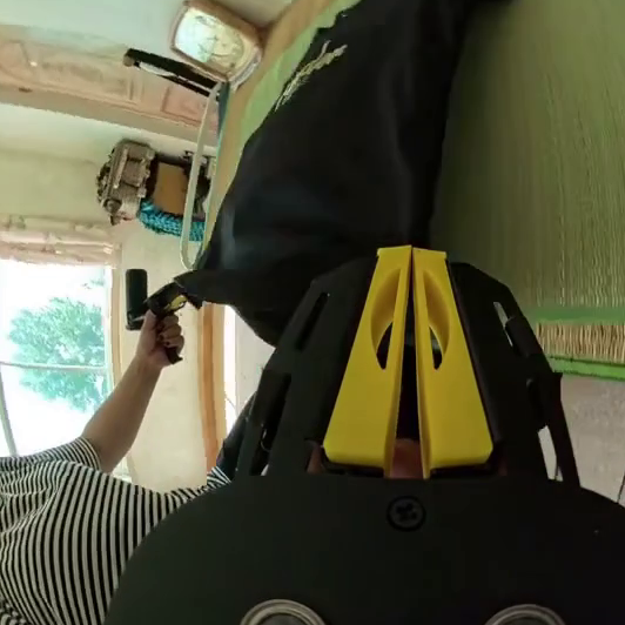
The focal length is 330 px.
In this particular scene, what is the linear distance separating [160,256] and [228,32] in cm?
247.3

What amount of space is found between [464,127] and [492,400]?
1.052 ft

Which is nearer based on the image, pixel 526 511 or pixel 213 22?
pixel 526 511

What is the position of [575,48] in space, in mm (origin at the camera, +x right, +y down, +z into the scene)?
(219, -232, 162)

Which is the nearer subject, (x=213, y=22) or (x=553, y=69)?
(x=553, y=69)

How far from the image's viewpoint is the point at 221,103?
123.7 cm

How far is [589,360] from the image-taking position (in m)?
0.18

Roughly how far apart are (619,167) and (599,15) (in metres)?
0.16

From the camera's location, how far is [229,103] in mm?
1198

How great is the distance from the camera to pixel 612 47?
0.13m

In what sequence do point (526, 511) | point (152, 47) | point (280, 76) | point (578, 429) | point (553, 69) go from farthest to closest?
point (152, 47), point (280, 76), point (578, 429), point (553, 69), point (526, 511)

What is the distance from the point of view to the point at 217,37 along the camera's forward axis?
0.92 metres

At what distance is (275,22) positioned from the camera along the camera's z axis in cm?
85.7

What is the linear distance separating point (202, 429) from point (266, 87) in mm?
3392

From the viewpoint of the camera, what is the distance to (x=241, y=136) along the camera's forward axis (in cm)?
99.9

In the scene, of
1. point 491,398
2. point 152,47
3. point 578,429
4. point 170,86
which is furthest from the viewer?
point 170,86

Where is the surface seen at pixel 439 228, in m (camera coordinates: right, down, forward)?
(0.128, -0.085, 0.308)

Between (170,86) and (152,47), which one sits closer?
(152,47)

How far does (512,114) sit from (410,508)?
1.067 feet

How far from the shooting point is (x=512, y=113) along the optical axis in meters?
0.23

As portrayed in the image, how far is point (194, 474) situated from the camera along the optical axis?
134.79 inches

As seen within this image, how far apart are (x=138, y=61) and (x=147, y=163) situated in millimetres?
1090

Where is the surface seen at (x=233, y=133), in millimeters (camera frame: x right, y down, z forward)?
(-320, -625, 1091)
